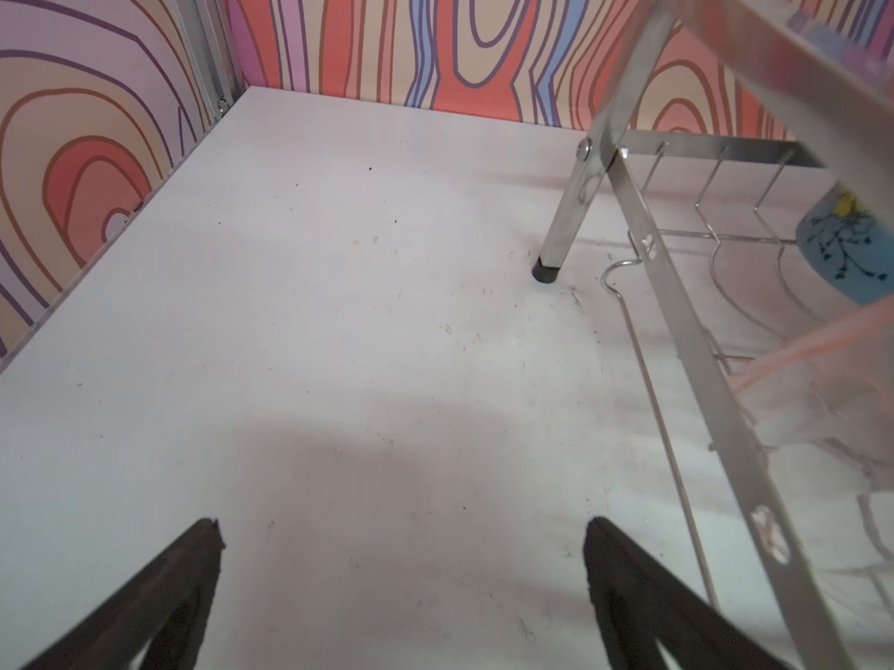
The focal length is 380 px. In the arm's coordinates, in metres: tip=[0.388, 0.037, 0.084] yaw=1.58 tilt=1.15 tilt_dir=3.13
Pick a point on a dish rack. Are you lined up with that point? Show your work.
Dish rack: at (832, 96)
Spot straight below the gripper: (388, 588)
Gap right in the picture ≈ 0.093 m
Gap up in the picture ≈ 0.071 m
Picture right, in the arm's axes = (cos(yaw), sin(yaw)) = (cos(1.58), sin(1.58)) = (-0.009, 1.000)
Picture up, in the arm's axes = (-sin(yaw), cos(yaw)) = (-1.000, -0.009)
Move = gap right · picture right + gap up · picture up = 0.093 · (-0.009, 1.000) + 0.071 · (-1.000, -0.009) = (-0.072, 0.092) m
Target = tip + move = (0.388, 0.037) + (-0.072, 0.092) = (0.316, 0.129) m
Length of the move = √((-0.072)² + 0.092²) = 0.117 m
Lined up (within 0.02 m)? 0.117 ≥ 0.02, so no
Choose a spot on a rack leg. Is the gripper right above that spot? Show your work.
Rack leg: at (650, 26)
Spot straight below the gripper: (388, 588)
Gap right in the picture ≈ 0.094 m
Gap up in the picture ≈ 0.158 m
Picture right, in the arm's axes = (cos(yaw), sin(yaw)) = (cos(1.58), sin(1.58)) = (-0.009, 1.000)
Picture up, in the arm's axes = (-sin(yaw), cos(yaw)) = (-1.000, -0.009)
Move = gap right · picture right + gap up · picture up = 0.094 · (-0.009, 1.000) + 0.158 · (-1.000, -0.009) = (-0.159, 0.093) m
Target = tip + move = (0.388, 0.037) + (-0.159, 0.093) = (0.229, 0.130) m
Length of the move = √((-0.159)² + 0.093²) = 0.184 m
Lined up (within 0.02 m)? 0.184 ≥ 0.02, so no
